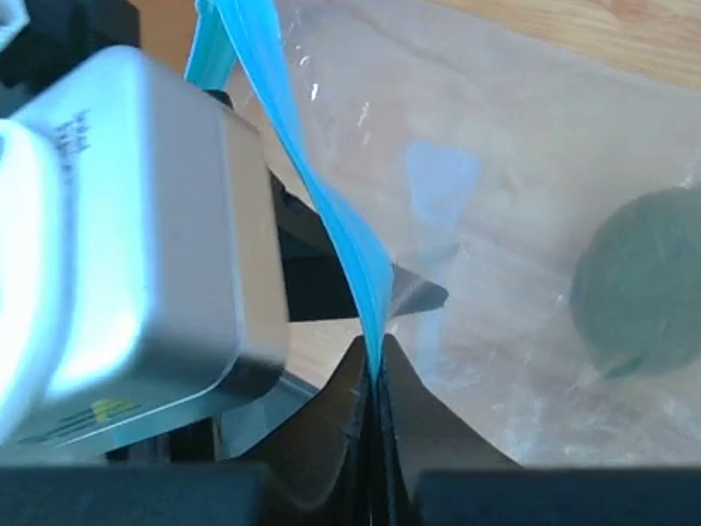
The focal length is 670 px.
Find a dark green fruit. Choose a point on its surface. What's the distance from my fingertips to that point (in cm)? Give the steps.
Where the fingertips would meet: pixel (375, 355), depth: about 14.9 cm
Dark green fruit: pixel (659, 268), depth: about 31.2 cm
Ahead = object depth - fingertip depth = 31.2 - 14.9 = 16.3 cm
Right of the fingertips: about 13.3 cm
Down from the fingertips: about -1.8 cm
Straight-line distance = sqrt(ahead^2 + right^2 + down^2) = sqrt(16.3^2 + 13.3^2 + (-1.8)^2) = 21.1 cm
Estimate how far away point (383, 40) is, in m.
0.36
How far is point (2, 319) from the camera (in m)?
0.07
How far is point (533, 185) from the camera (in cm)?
33.7
